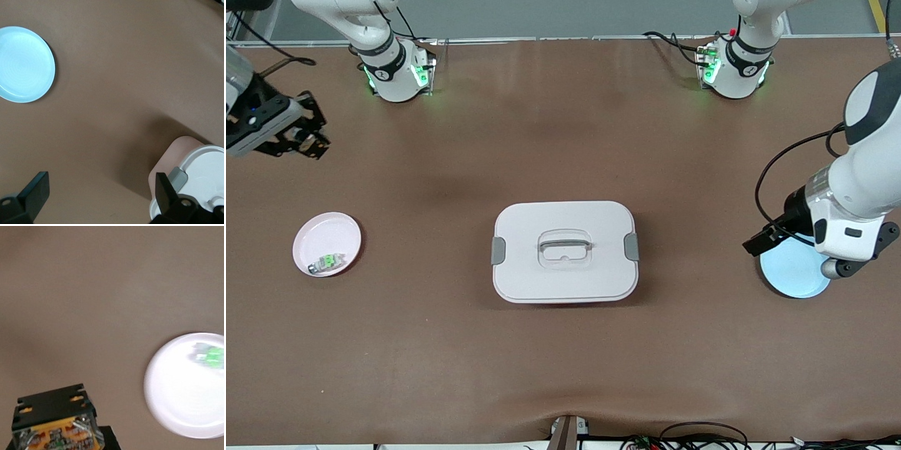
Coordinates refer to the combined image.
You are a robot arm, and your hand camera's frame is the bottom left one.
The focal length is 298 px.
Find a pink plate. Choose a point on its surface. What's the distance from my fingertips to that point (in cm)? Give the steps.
Where the fingertips would meet: pixel (64, 441), depth ≈ 16.4 cm
Pink plate: pixel (198, 396), depth ≈ 52.4 cm
Ahead = object depth - fingertip depth = 52.4 - 16.4 = 36.0 cm
Right of the fingertips ≈ 21.2 cm
Down from the fingertips ≈ 5.3 cm
Total distance = √(ahead² + right² + down²) = √(36.0² + 21.2² + 5.3²) = 42.1 cm
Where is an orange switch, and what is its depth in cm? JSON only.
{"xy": [57, 441], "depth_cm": 12.1}
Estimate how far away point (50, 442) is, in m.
0.121
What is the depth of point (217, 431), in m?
0.513
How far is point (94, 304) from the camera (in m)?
0.532
